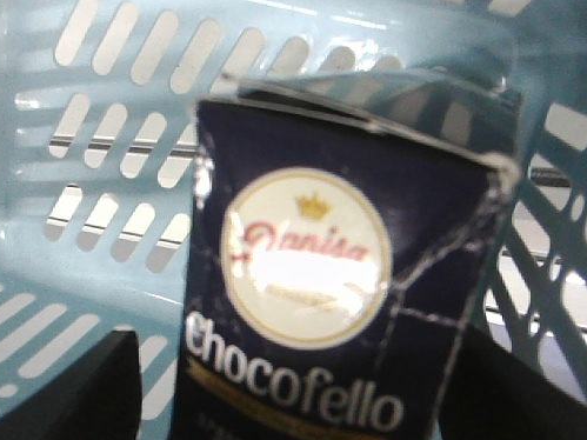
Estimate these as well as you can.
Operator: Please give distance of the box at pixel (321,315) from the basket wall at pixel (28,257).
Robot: 24.1 centimetres
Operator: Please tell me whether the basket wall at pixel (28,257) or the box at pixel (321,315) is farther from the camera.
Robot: the basket wall
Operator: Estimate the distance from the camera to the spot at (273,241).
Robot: 8.1 centimetres
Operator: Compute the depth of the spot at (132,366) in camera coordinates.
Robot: 11.4 centimetres
